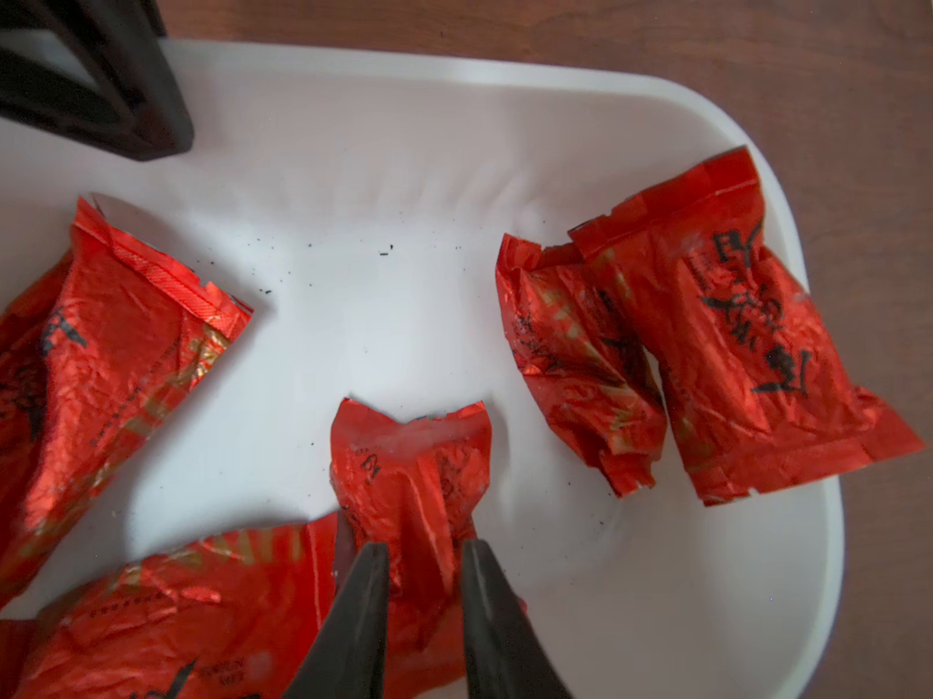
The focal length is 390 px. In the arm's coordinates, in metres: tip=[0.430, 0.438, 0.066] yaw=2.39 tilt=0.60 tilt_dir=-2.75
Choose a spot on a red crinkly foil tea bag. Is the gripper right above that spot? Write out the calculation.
Red crinkly foil tea bag: at (413, 473)
Going straight down, the gripper lands at: (433, 569)
Error right in the image ~ -0.005 m
Error up in the image ~ 0.020 m
Image right, in the arm's axes = (cos(yaw), sin(yaw)) = (cos(2.39), sin(2.39)) = (-0.731, 0.683)
Image up, in the arm's axes = (-sin(yaw), cos(yaw)) = (-0.683, -0.731)
Move = error right * image right + error up * image up = -0.005 * (-0.731, 0.683) + 0.020 * (-0.683, -0.731) = (-0.010, -0.018) m
Goal = tip + move = (0.430, 0.438) + (-0.010, -0.018) = (0.420, 0.420) m
Length of the move = sqrt((-0.010)**2 + (-0.018)**2) = 0.021 m
Lined up (within 0.02 m)? 0.021 >= 0.02, so no
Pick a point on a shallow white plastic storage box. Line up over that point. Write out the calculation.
Shallow white plastic storage box: at (371, 182)
Going straight down, the gripper lands at: (433, 569)
Error right in the image ~ -0.015 m
Error up in the image ~ 0.101 m
Image right, in the arm's axes = (cos(yaw), sin(yaw)) = (cos(2.39), sin(2.39)) = (-0.731, 0.683)
Image up, in the arm's axes = (-sin(yaw), cos(yaw)) = (-0.683, -0.731)
Move = error right * image right + error up * image up = -0.015 * (-0.731, 0.683) + 0.101 * (-0.683, -0.731) = (-0.058, -0.084) m
Goal = tip + move = (0.430, 0.438) + (-0.058, -0.084) = (0.372, 0.354) m
Length of the move = sqrt((-0.058)**2 + (-0.084)**2) = 0.102 m
Lined up before the move (within 0.02 m)? 0.102 >= 0.02, so no
